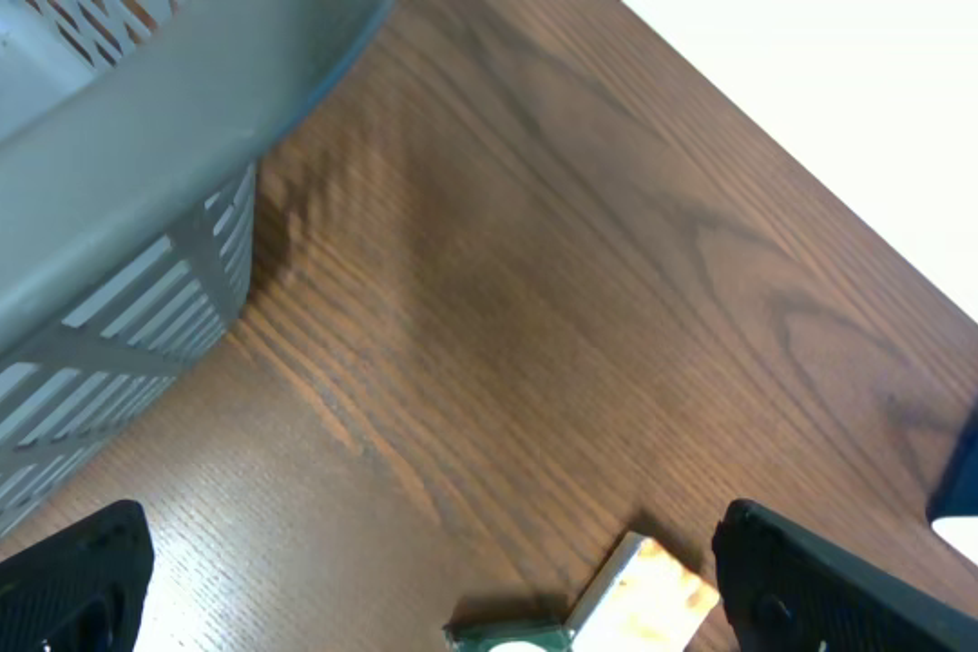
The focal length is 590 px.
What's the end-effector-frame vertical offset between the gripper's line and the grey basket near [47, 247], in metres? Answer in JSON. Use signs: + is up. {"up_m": 0.05}
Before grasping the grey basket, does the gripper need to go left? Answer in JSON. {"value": true}
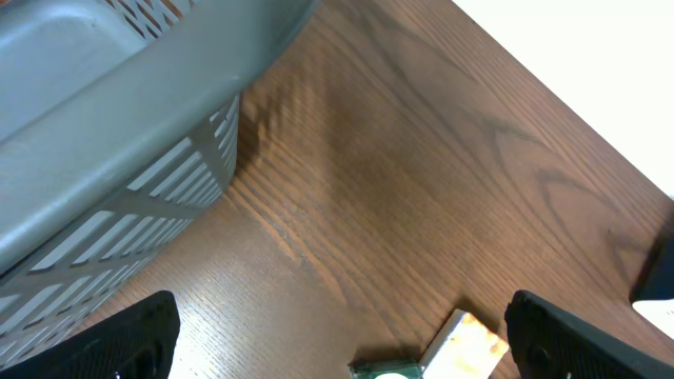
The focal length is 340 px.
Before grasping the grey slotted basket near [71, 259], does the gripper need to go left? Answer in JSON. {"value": true}
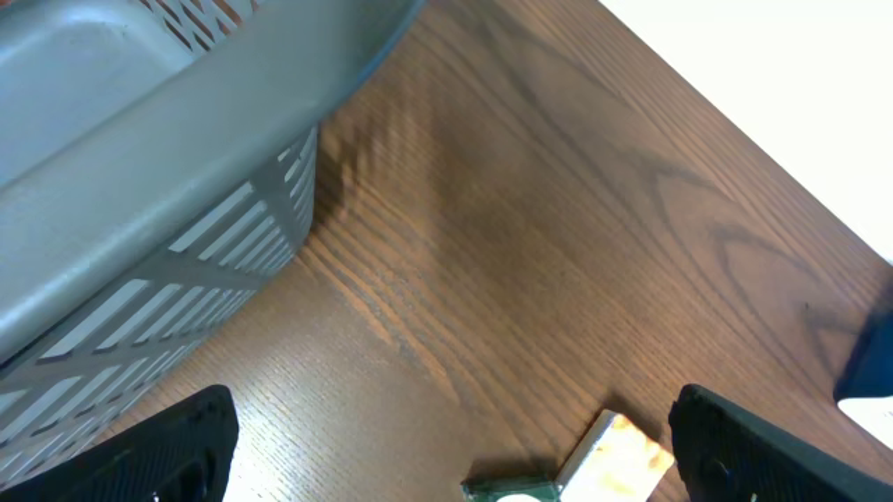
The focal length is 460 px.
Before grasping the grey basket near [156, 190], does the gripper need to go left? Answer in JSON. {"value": true}
